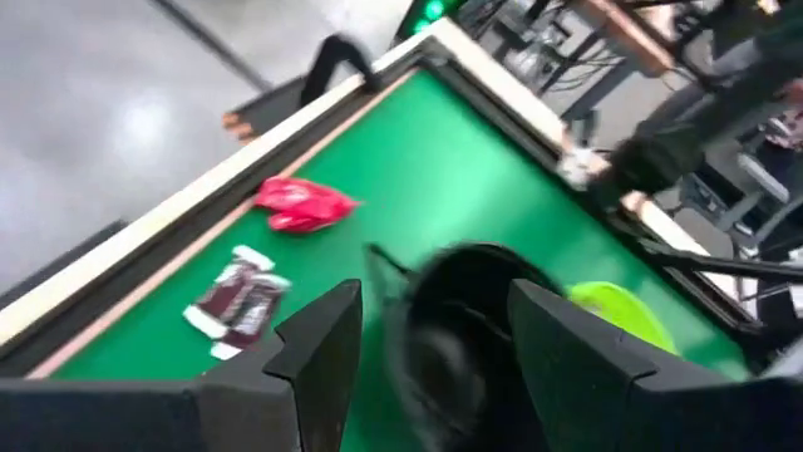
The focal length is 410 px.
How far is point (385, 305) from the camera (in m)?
0.409
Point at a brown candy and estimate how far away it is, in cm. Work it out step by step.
Position in the image: (239, 308)
Edges: (239, 311), (265, 326)
Size in the image = sqrt((265 - 239)**2 + (326 - 311)**2) = 30 px
Actual size ~ 2.5 cm
Distance from the camera = focal length * actual size / size in the image = 410 * 2.5 / 30 = 34.2 cm
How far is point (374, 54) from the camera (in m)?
2.059
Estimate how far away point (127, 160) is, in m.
1.238
